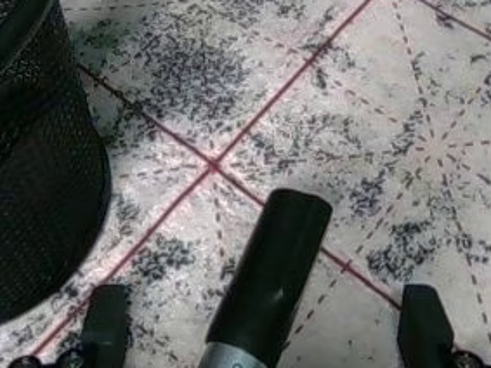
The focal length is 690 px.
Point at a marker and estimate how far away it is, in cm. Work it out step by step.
Pixel: (254, 320)
Opposite edges: (215, 316), (283, 343)
Size in the image = √((283 − 215)² + (343 − 316)²) = 73 px
True size ≈ 1.7 cm
Distance = focal length × true size ÷ size in the image = 690 × 1.7 ÷ 73 = 16.1 cm
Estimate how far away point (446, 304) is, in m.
0.181
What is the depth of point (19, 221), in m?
0.155
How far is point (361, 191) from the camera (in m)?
0.201
